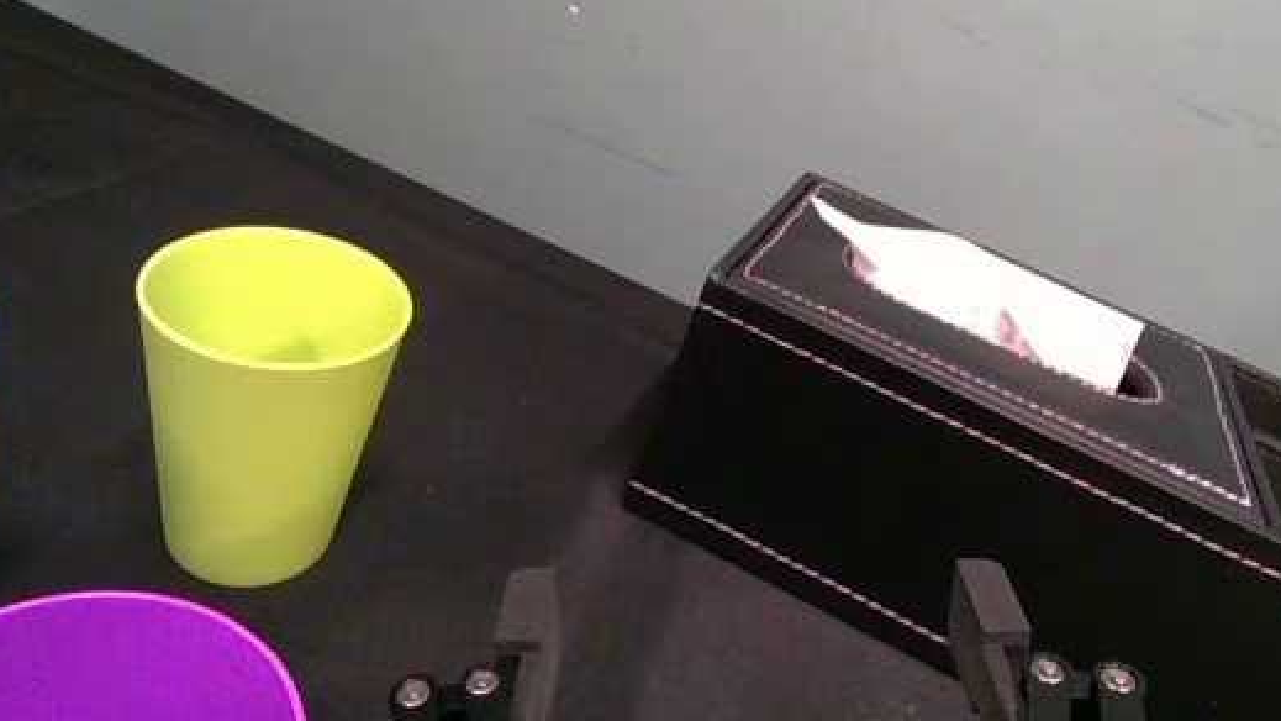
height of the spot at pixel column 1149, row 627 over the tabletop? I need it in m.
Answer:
0.052
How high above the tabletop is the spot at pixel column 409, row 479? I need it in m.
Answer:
0.000
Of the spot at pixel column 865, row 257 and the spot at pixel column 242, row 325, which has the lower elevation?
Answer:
spot at pixel column 242, row 325
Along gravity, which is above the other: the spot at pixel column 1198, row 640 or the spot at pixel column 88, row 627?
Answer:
spot at pixel column 88, row 627
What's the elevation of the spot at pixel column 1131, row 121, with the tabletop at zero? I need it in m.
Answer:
0.111
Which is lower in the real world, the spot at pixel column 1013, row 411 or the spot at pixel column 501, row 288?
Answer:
spot at pixel column 501, row 288
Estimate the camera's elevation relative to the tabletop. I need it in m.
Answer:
0.227
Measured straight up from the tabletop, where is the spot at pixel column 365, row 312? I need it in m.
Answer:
0.070
